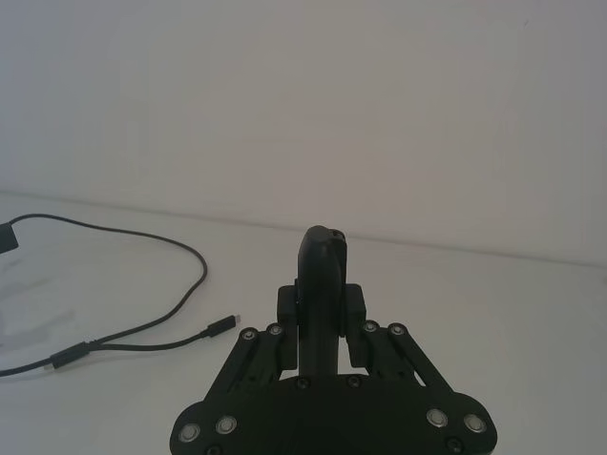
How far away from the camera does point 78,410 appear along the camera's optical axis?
28.9 cm

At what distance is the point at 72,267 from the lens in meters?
0.483

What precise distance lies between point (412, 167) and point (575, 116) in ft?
0.617

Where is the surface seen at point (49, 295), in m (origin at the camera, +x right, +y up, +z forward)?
(-0.293, -0.078, 0.430)

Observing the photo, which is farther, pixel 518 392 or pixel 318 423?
pixel 518 392

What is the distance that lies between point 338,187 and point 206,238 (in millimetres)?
205

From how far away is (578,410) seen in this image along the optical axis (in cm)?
28.9

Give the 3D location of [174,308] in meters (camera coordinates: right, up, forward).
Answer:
(-0.134, -0.084, 0.389)

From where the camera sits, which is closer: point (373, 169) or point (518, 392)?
point (518, 392)

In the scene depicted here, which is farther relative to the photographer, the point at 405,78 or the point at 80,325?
the point at 405,78

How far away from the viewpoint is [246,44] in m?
0.492

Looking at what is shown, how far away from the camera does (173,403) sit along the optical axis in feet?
0.953

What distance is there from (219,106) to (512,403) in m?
0.494

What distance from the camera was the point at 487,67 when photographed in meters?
0.425

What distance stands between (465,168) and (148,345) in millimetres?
422

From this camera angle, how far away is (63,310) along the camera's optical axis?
0.402 m

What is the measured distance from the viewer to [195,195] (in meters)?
0.629

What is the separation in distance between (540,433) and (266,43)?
49.7 centimetres

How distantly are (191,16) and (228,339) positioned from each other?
0.422 m

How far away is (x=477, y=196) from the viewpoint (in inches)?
19.54

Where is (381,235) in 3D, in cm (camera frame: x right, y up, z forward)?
(11.5, -1.1, 55.6)

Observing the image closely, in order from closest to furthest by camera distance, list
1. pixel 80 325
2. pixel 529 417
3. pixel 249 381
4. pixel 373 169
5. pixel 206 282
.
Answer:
pixel 249 381
pixel 529 417
pixel 80 325
pixel 206 282
pixel 373 169

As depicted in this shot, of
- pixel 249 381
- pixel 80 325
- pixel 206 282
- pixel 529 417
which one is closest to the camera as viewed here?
pixel 249 381
